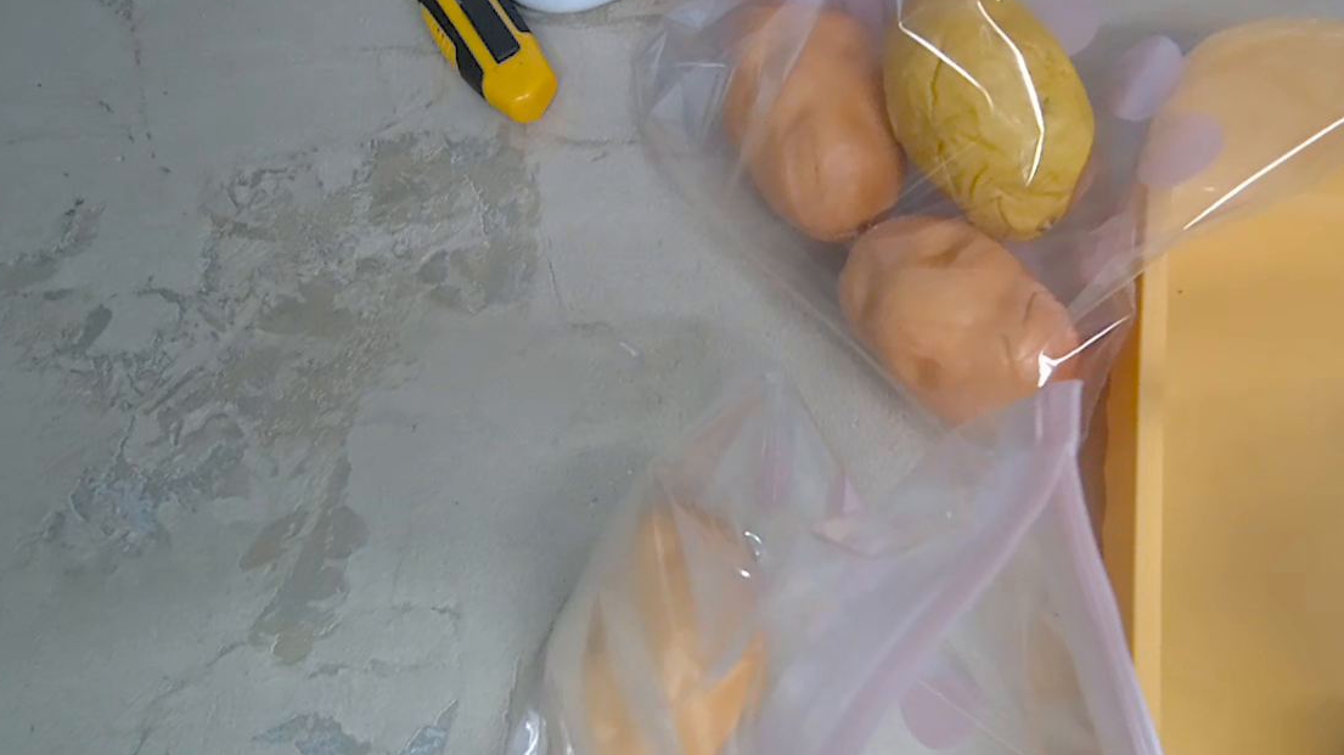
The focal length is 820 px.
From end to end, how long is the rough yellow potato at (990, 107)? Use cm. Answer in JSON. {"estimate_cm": 8.1}
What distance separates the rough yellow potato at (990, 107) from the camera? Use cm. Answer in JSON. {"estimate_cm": 26.2}
